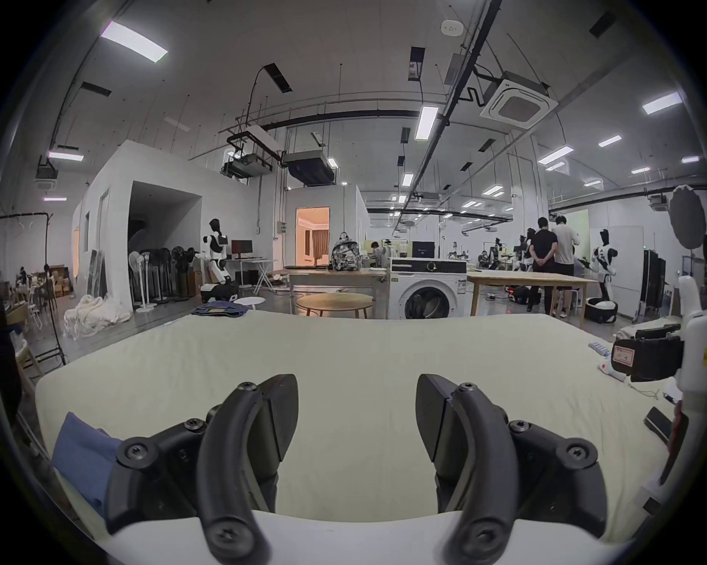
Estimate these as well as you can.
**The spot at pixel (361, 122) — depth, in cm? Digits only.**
539.9

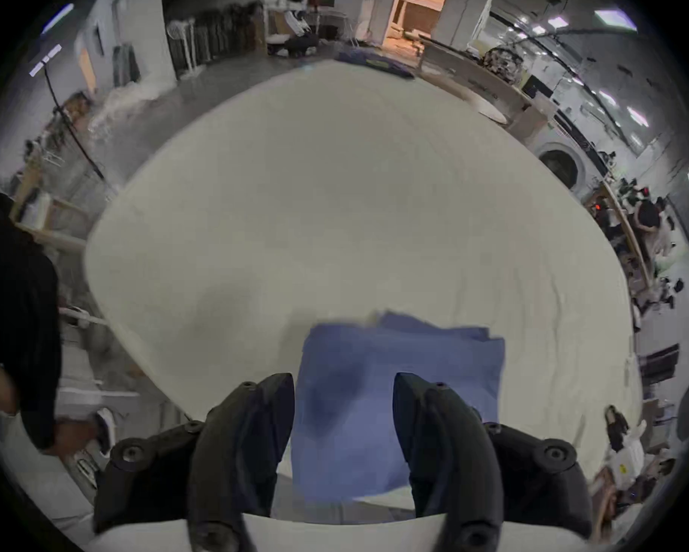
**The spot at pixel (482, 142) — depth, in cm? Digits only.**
44.6

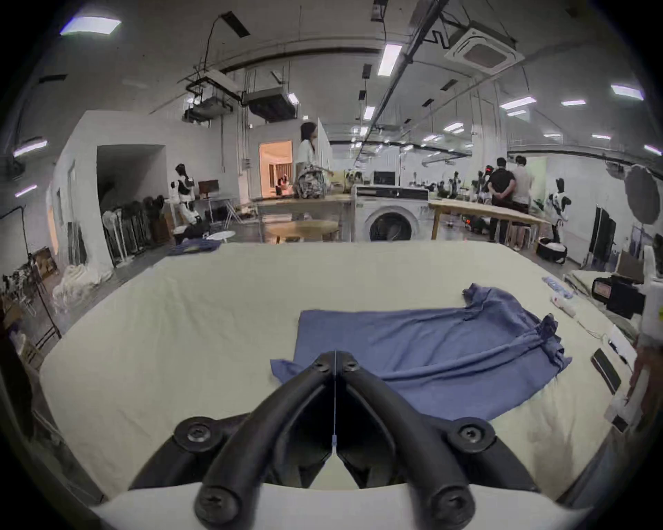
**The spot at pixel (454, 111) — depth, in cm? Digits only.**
504.3

